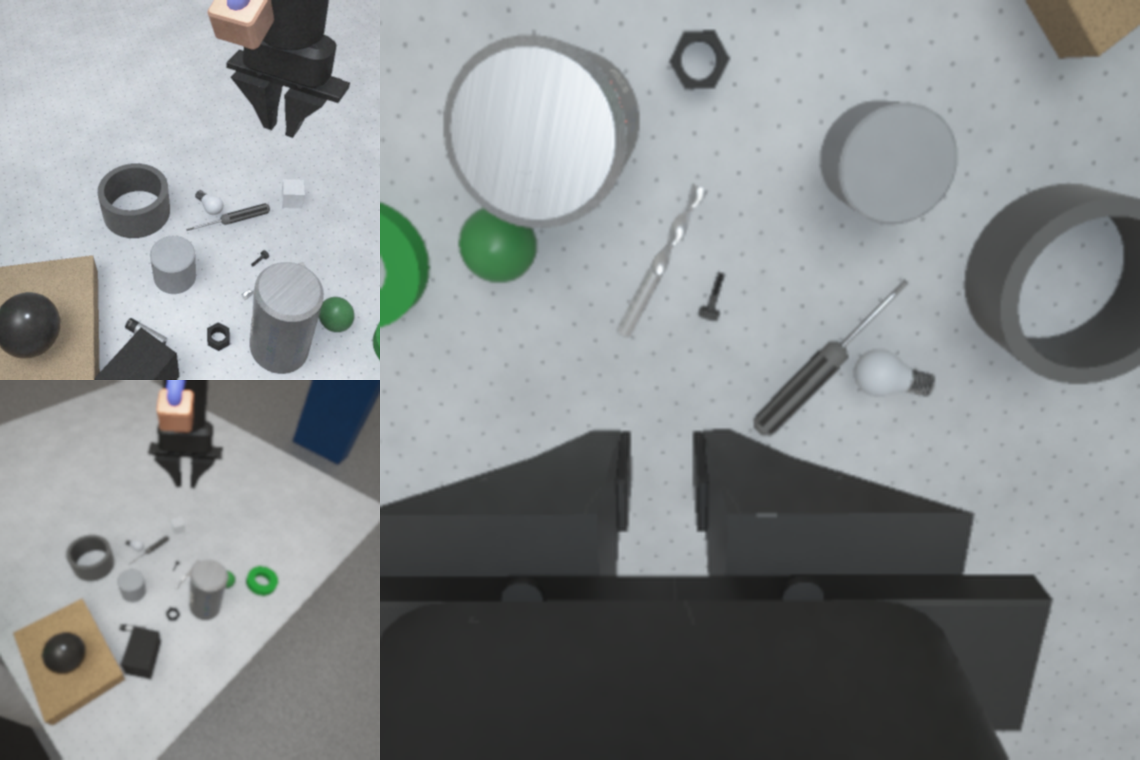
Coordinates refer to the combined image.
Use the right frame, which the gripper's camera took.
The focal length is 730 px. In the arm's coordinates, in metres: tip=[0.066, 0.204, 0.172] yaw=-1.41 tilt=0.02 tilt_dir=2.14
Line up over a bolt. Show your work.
Bolt: pixel (712, 301)
Where the gripper would land: (668, 221)
Offset right in the image ≈ 0.024 m
Offset up in the image ≈ -0.041 m
Image right, in the arm's axes = (cos(yaw), sin(yaw)) = (cos(-1.41), sin(-1.41)) = (0.160, -0.987)
Image up, in the arm's axes = (-sin(yaw), cos(yaw)) = (0.987, 0.160)
Move = offset right × image right + offset up × image up = 0.024 × (0.160, -0.987) + (-0.041) × (0.987, 0.160) = (-0.037, -0.030) m
Goal = tip + move = (0.066, 0.204) + (-0.037, -0.030) = (0.029, 0.174) m
Distance to move = √((-0.037)² + (-0.030)²) = 0.048 m
Lined up already (within 0.02 m)? 0.048 ≥ 0.02, so no
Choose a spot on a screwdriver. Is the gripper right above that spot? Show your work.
Screwdriver: pixel (811, 376)
Where the gripper would land: (668, 221)
Offset right in the image ≈ 0.080 m
Offset up in the image ≈ -0.083 m
Image right, in the arm's axes = (cos(yaw), sin(yaw)) = (cos(-1.41), sin(-1.41)) = (0.160, -0.987)
Image up, in the arm's axes = (-sin(yaw), cos(yaw)) = (0.987, 0.160)
Move = offset right × image right + offset up × image up = 0.080 × (0.160, -0.987) + (-0.083) × (0.987, 0.160) = (-0.069, -0.092) m
Goal = tip + move = (0.066, 0.204) + (-0.069, -0.092) = (-0.003, 0.112) m
Distance to move = √((-0.069)² + (-0.092)²) = 0.115 m
Lined up (within 0.02 m)? 0.115 ≥ 0.02, so no
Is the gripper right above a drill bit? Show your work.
Drill bit: pixel (659, 264)
Where the gripper would land: (668, 221)
Offset right in the image ≈ -0.005 m
Offset up in the image ≈ -0.021 m
Image right, in the arm's axes = (cos(yaw), sin(yaw)) = (cos(-1.41), sin(-1.41)) = (0.160, -0.987)
Image up, in the arm's axes = (-sin(yaw), cos(yaw)) = (0.987, 0.160)
Move = offset right × image right + offset up × image up = -0.005 × (0.160, -0.987) + (-0.021) × (0.987, 0.160) = (-0.022, 0.002) m
Goal = tip + move = (0.066, 0.204) + (-0.022, 0.002) = (0.044, 0.206) m
Distance to move = √((-0.022)² + 0.002²) = 0.022 m
Lined up (within 0.02 m)? 0.022 ≥ 0.02, so no
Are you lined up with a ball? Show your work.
Ball: pixel (497, 247)
Where the gripper would land: (668, 221)
Offset right in the image ≈ -0.084 m
Offset up in the image ≈ -0.006 m
Image right, in the arm's axes = (cos(yaw), sin(yaw)) = (cos(-1.41), sin(-1.41)) = (0.160, -0.987)
Image up, in the arm's axes = (-sin(yaw), cos(yaw)) = (0.987, 0.160)
Move = offset right × image right + offset up × image up = -0.084 × (0.160, -0.987) + (-0.006) × (0.987, 0.160) = (-0.019, 0.082) m
Goal = tip + move = (0.066, 0.204) + (-0.019, 0.082) = (0.047, 0.286) m
Distance to move = √((-0.019)² + 0.082²) = 0.084 m
Lined up (within 0.02 m)? 0.084 ≥ 0.02, so no
